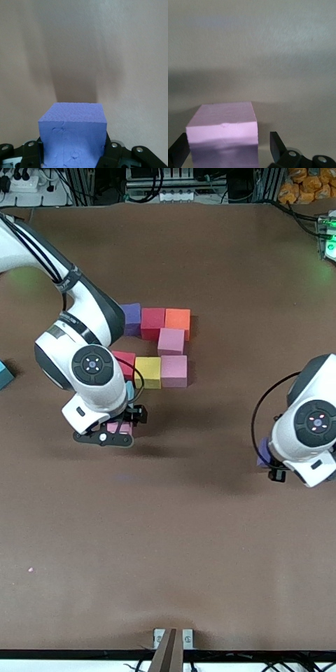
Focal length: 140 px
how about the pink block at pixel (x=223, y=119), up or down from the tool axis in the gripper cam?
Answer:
Nudge it up.
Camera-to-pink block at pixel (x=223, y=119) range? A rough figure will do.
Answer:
Estimated at 13 cm.
